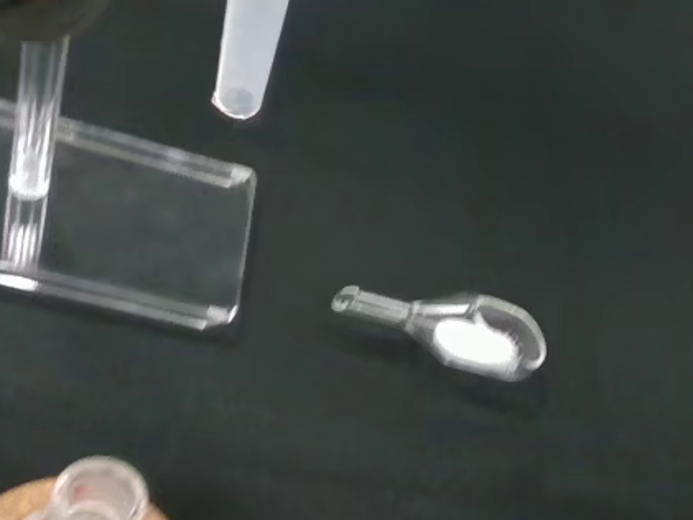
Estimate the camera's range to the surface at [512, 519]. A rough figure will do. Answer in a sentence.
From the viewpoint of this photo, the surface at [512, 519] is 44 centimetres away.
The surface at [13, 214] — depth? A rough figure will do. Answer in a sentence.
The z-distance from the camera to the surface at [13, 214] is 45 centimetres.
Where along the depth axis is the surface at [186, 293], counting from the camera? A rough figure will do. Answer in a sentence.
The camera sees the surface at [186, 293] at a depth of 45 centimetres.
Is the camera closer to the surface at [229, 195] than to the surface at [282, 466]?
no
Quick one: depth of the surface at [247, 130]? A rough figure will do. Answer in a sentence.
The estimated depth of the surface at [247, 130] from the camera is 53 centimetres.
